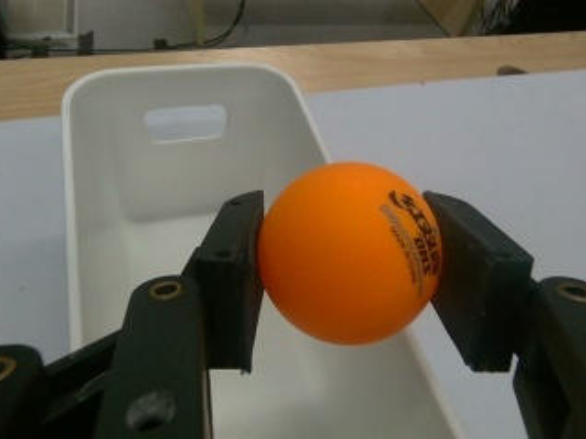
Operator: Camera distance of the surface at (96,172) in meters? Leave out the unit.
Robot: 0.188
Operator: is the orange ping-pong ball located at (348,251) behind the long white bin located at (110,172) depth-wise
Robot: no
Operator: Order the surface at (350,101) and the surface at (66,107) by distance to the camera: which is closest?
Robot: surface at (66,107)
